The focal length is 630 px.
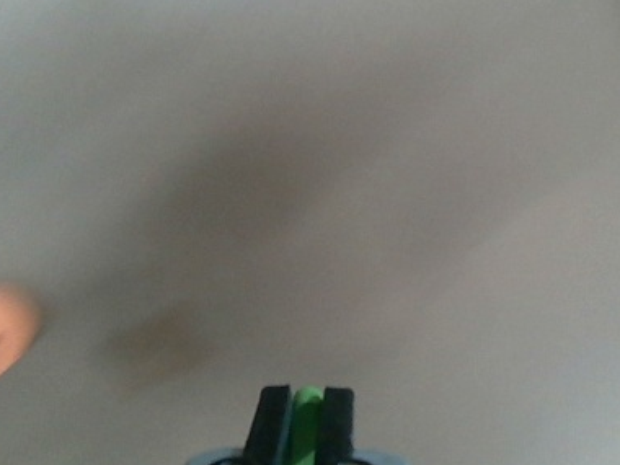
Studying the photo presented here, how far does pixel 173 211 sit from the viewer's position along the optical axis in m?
0.200

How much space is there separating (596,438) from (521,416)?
0.125 feet

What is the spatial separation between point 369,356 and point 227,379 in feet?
0.164

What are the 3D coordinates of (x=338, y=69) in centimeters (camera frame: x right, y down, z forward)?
(0.9, -5.0, 19.1)

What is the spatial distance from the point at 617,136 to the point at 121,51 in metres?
0.165

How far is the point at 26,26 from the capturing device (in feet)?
0.577

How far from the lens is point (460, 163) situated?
20.7cm

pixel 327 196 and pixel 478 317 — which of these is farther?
pixel 478 317

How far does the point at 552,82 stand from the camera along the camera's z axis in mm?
202

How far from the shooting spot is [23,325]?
204 mm

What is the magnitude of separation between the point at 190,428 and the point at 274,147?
104 mm

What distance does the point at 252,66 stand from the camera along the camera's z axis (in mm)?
188

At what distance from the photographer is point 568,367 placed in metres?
0.242

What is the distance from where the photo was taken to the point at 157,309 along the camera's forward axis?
210 mm

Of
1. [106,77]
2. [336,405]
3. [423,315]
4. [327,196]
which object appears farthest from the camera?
[423,315]

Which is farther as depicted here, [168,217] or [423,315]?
[423,315]

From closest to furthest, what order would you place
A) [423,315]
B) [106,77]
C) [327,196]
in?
[106,77] → [327,196] → [423,315]

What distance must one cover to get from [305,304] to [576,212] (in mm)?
101

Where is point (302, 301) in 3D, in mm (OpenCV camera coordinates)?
(-2, 23, 216)

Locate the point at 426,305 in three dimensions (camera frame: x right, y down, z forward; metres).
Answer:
(0.042, 0.026, 0.224)

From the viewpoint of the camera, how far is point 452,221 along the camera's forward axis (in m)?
0.214

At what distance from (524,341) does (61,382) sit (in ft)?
0.535
